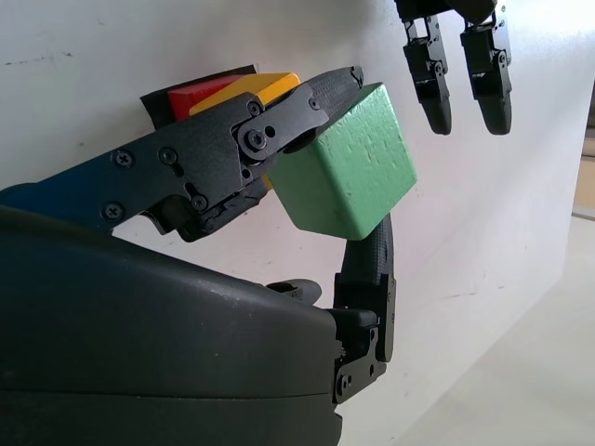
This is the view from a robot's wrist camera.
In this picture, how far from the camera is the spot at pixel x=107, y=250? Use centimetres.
5.4
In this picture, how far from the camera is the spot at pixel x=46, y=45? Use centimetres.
19.9
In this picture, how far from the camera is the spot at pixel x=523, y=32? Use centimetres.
43.7
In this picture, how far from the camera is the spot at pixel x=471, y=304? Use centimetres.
56.8
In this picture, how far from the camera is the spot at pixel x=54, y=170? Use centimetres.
21.9
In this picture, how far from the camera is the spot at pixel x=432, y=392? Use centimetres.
58.5
